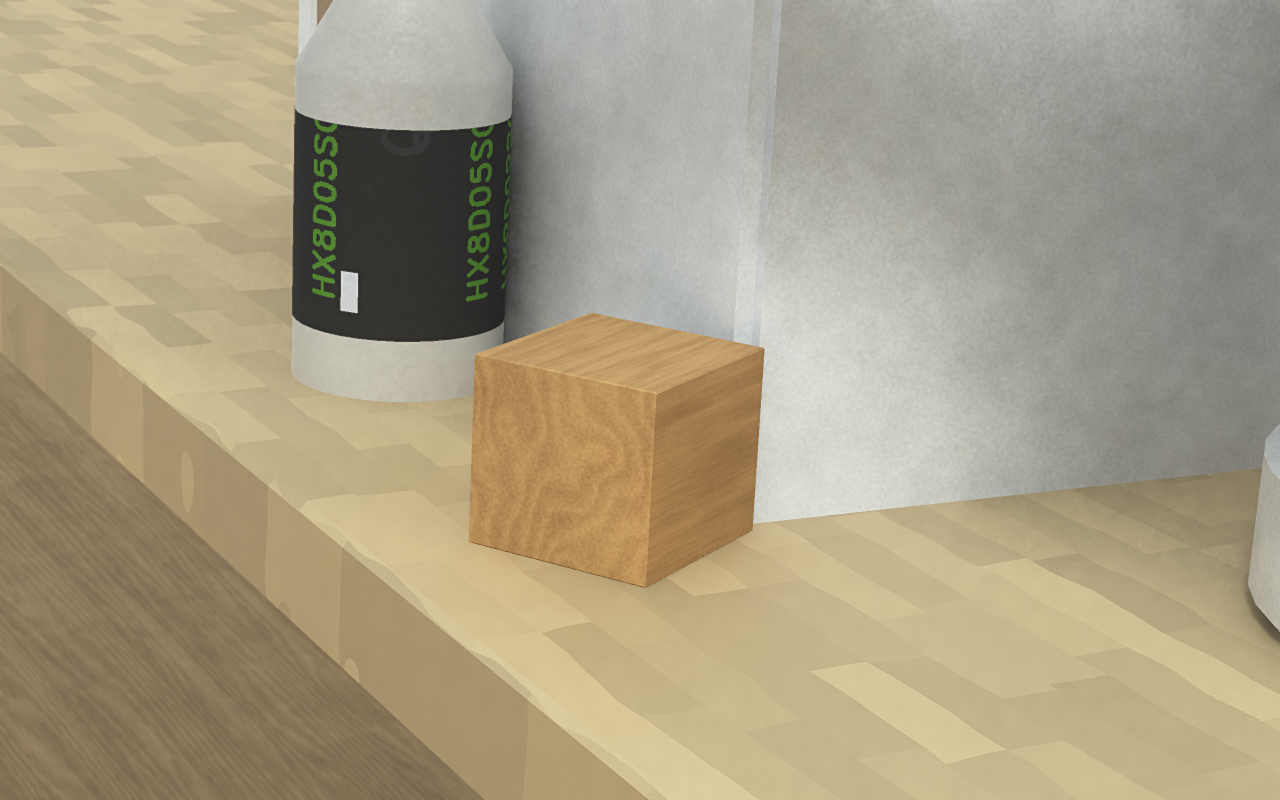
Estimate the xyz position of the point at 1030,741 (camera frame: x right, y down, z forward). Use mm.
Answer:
(67, 59, 439)

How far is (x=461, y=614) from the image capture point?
48.2cm

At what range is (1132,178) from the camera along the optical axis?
0.558 m

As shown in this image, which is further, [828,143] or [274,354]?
[274,354]

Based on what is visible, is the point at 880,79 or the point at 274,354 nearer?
the point at 880,79

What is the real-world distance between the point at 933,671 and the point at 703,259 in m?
0.115

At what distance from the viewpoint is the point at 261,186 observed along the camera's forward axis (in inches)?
33.13

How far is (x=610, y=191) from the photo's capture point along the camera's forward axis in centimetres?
58.0

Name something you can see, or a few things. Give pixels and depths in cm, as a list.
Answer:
- block [615,446]: 49.7 cm

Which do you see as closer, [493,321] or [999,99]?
[999,99]

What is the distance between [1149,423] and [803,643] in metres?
0.139

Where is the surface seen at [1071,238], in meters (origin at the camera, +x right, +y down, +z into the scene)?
(0.094, -0.035, 0.556)

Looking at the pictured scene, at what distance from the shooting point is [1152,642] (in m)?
0.486

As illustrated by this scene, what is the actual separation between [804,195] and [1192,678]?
127 mm

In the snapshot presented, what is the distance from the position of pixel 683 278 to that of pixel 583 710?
0.135m

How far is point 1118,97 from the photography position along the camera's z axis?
21.68 inches

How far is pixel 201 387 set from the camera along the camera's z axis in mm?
617

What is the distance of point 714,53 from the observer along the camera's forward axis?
52.8 centimetres
